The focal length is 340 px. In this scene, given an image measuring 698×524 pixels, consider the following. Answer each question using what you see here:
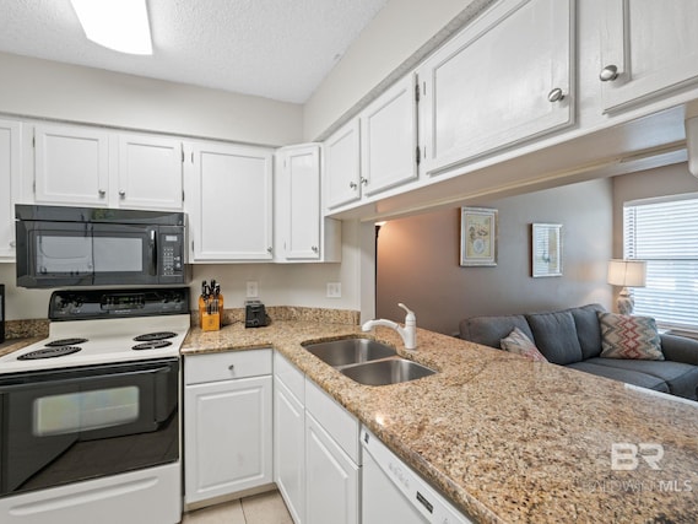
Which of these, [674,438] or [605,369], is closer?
[674,438]

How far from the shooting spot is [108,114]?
2050 mm

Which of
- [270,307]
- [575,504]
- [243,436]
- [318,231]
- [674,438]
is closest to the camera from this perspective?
[575,504]

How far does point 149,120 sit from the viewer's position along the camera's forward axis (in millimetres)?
2141

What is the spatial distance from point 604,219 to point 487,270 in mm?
2154

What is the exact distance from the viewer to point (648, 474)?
72 cm

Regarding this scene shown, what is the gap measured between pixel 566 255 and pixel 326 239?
3.44 meters

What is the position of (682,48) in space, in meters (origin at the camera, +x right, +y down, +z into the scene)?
(0.63, -0.40, 0.66)

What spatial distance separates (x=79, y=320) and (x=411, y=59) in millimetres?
2330

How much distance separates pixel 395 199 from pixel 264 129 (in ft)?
4.31

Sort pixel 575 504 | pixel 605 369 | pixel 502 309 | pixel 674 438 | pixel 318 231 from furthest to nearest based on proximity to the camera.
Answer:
pixel 502 309
pixel 605 369
pixel 318 231
pixel 674 438
pixel 575 504

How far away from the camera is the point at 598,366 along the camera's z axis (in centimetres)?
333

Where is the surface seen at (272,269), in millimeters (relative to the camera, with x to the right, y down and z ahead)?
(-609, 59, 2697)

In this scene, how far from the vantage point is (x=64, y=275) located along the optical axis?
6.13 ft

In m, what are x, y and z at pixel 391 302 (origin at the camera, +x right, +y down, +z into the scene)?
(0.38, 0.36, 3.06)

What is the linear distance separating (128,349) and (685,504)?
2.14 meters

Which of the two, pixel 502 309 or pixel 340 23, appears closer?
pixel 340 23

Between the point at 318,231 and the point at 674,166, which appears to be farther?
the point at 674,166

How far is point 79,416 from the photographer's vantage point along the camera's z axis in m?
1.59

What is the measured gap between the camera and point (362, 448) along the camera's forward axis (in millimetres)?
1078

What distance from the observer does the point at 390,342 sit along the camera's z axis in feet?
6.17

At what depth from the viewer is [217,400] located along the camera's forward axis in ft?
6.09

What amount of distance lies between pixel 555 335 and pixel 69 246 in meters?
3.98
